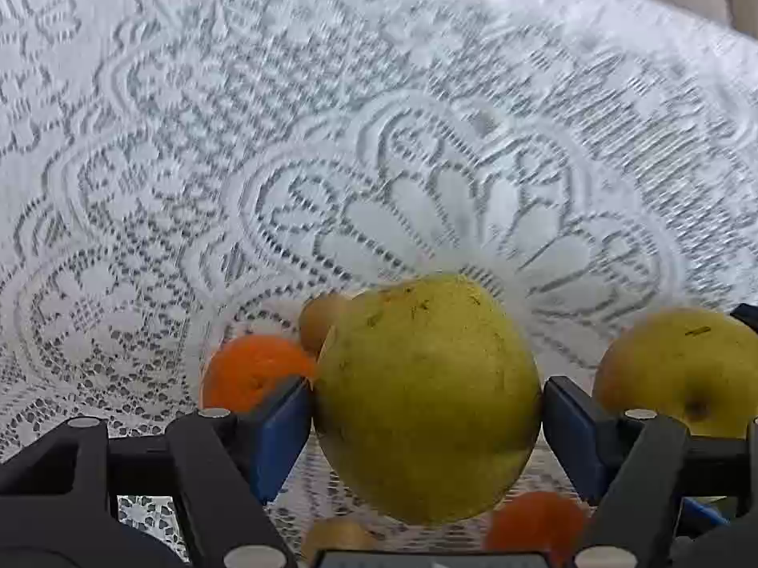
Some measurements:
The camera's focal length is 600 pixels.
(1) The yellow-green pear at (427, 400) is how far from the orange at (250, 372)? Round it.
Solution: 10 cm
(2) Does the yellow-green pear measure wider than 3 cm across? (Y/N)
Solution: Y
